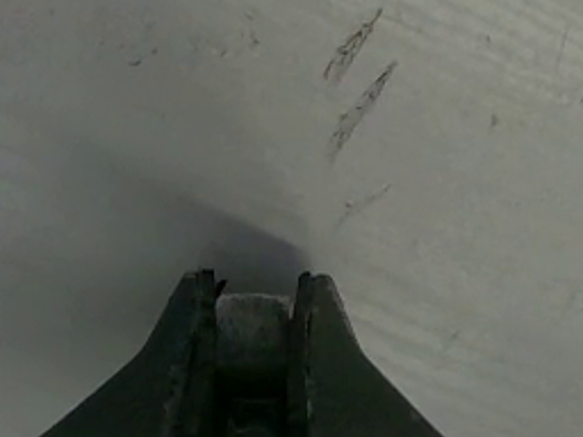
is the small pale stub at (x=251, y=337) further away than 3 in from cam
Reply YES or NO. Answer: YES
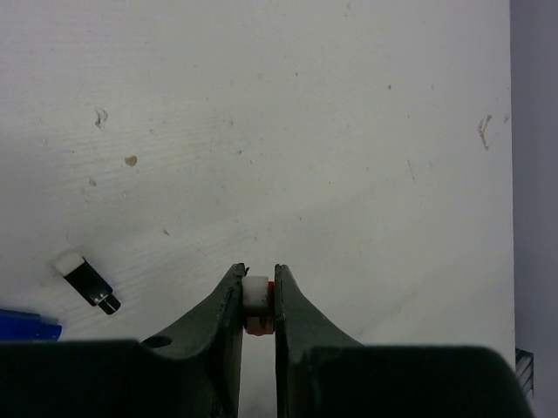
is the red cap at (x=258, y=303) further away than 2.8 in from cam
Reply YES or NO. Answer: YES
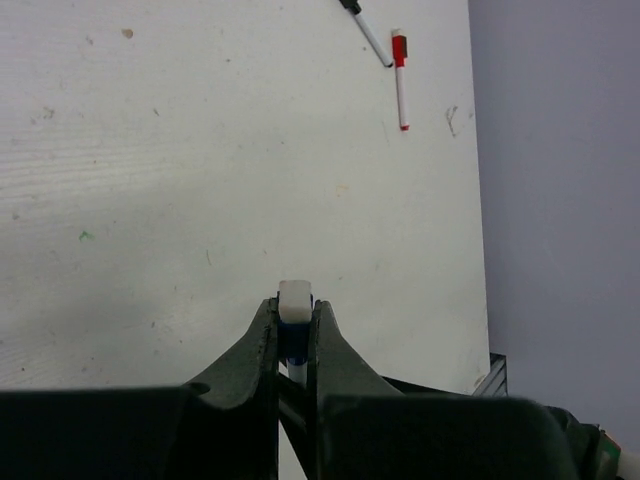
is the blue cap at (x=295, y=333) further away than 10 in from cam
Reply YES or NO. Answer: NO
